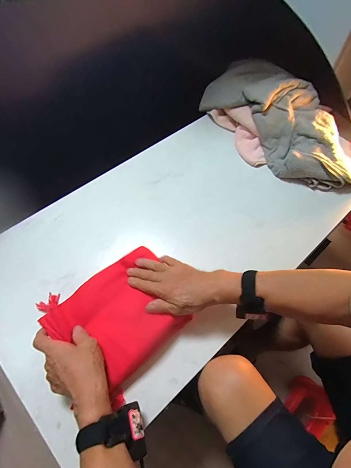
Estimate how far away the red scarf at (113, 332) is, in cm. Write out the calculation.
Edge pixels: (51, 338), (149, 249)
Real span ≈ 24.0 cm
Apparent span = √((149 − 51)² + (338 − 249)²) = 132 px
Focal length ≈ 250 px
Distance from the camera = focal length × real span ÷ apparent span = 250 × 24.0 ÷ 132 = 45.5 cm
